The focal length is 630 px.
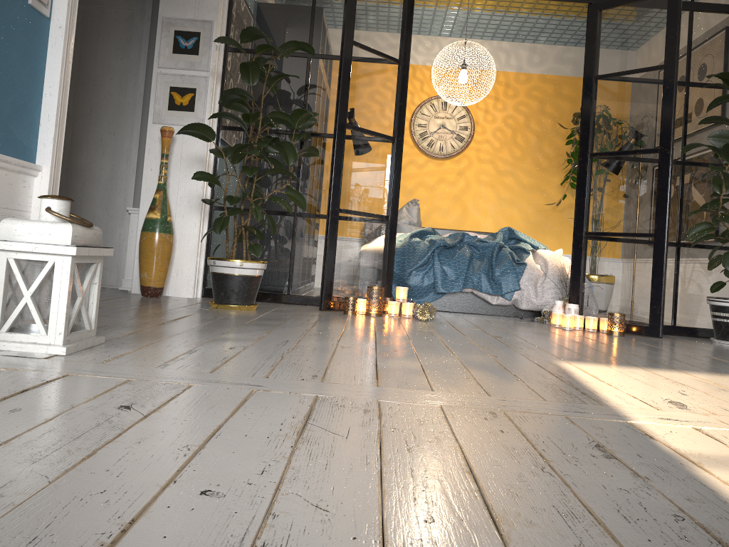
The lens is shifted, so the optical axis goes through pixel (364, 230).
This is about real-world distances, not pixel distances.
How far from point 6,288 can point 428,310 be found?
257 centimetres

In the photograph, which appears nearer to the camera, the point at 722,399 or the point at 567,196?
the point at 722,399

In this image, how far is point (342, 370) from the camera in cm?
199

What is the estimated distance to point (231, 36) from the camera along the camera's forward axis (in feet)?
14.9

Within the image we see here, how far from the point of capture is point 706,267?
443cm

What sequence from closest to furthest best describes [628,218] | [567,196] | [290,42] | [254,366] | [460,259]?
[254,366]
[290,42]
[628,218]
[460,259]
[567,196]

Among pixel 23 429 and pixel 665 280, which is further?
pixel 665 280

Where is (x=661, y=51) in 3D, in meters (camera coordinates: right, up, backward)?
(1.95, 1.17, -4.14)

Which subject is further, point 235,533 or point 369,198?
point 369,198

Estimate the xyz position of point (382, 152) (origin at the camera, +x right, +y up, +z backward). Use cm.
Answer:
(13, 54, -435)

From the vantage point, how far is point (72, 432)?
1.14m

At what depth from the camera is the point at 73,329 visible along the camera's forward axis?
200 centimetres

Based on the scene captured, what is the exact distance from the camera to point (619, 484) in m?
1.09

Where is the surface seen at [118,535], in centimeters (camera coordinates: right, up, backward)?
(-29, -36, -75)

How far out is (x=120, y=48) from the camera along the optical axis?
4778mm

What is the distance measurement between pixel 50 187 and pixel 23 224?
0.40 meters

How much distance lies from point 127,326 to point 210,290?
187 centimetres

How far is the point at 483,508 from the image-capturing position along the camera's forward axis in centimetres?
94

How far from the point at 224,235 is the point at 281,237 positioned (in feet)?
1.33

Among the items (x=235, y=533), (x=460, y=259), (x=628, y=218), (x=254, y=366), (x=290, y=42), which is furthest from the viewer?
(x=460, y=259)

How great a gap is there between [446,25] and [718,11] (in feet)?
9.69

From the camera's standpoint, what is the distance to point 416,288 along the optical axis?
4.82 m

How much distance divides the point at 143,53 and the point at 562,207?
4694 mm
